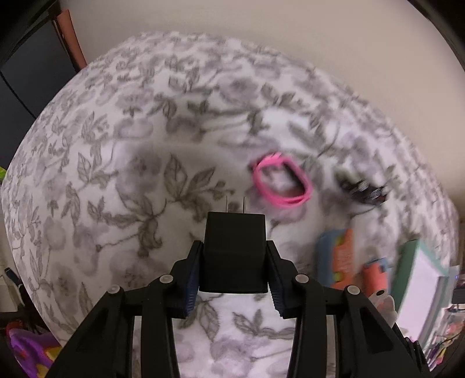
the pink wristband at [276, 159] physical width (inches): 2.4
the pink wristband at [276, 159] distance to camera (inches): 7.2
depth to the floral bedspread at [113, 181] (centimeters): 18.0
